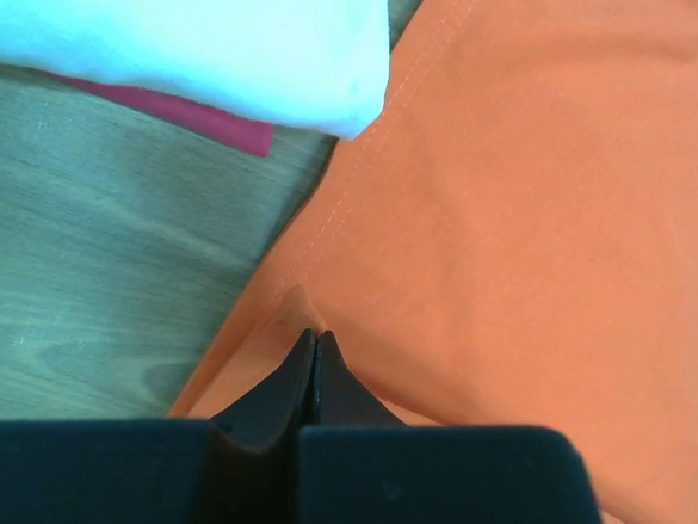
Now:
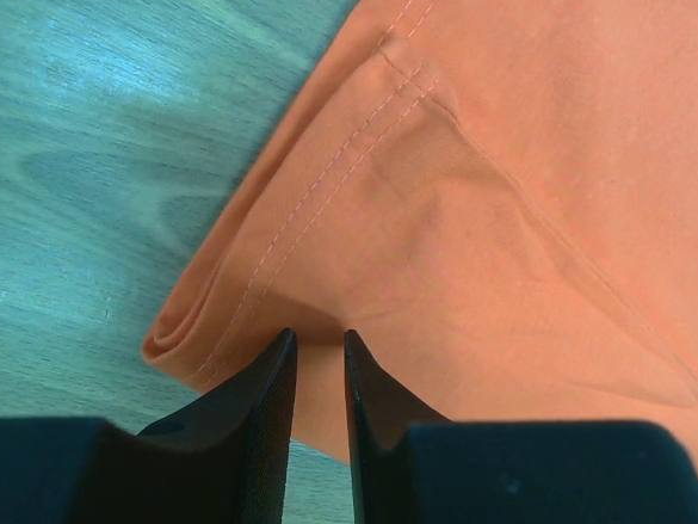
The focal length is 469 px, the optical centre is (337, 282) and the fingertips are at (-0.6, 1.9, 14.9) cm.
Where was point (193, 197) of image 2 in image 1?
[167, 365]
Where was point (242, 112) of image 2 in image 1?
[202, 303]
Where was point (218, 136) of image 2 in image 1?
[185, 321]
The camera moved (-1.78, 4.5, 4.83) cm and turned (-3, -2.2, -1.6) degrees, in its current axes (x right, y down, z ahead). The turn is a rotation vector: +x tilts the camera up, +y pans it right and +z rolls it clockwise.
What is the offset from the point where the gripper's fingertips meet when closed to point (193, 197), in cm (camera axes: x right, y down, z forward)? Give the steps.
Same point in image 1: (167, 365)
Lens distortion: small
With the camera's turn undone = (167, 365) rotated by (3, 2.2, 1.6) degrees = (186, 335)
Disparity in y = 335 - 197 = 138 px
Pixels from centre = 335 - 282 = 53 px
Depth = (focal length · move down - pixels from centre · move ahead) / disparity = (469 · 4.5 - 53 · 4.83) / 138 = (2110.5 - 255.99) / 138 = 1854.51 / 138 = 13.4 cm
Right of the camera = (x - centre x) · depth / focal length = (193 - 337) · 13.4 / 469 = -4.1 cm
Down from the camera = (y - centre y) · depth / focal length = (197 - 282) · 13.4 / 469 = -2.4 cm
From the fingertips = (right, down, depth) - fingertips = (-4.1, -2.4, 13.4) - (-0.6, 1.9, 14.9) = (-3.5, -4.3, -1.5) cm
Would the fingertips close on that exact spot? no
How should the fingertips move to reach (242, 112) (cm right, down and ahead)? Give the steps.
Same point in image 1: (202, 303)
Lens distortion: small
With the camera's turn undone = (202, 303) rotated by (3, 2.2, 1.6) degrees = (221, 275)
Disparity in y = 275 - 112 = 163 px
Pixels from centre = 275 - 282 = -7 px
Depth = (focal length · move down - pixels from centre · move ahead) / disparity = (469 · 4.5 - (-7) · 4.83) / 163 = (2110.5 - (-33.81)) / 163 = 2144.31 / 163 = 13.2 cm
Right of the camera = (x - centre x) · depth / focal length = (242 - 337) · 13.2 / 469 = -2.7 cm
Down from the camera = (y - centre y) · depth / focal length = (112 - 282) · 13.2 / 469 = -4.8 cm
From the fingertips = (right, down, depth) - fingertips = (-2.7, -4.8, 13.2) - (-0.6, 1.9, 14.9) = (-2.1, -6.7, -1.7) cm
Would the fingertips close on that exact spot? no
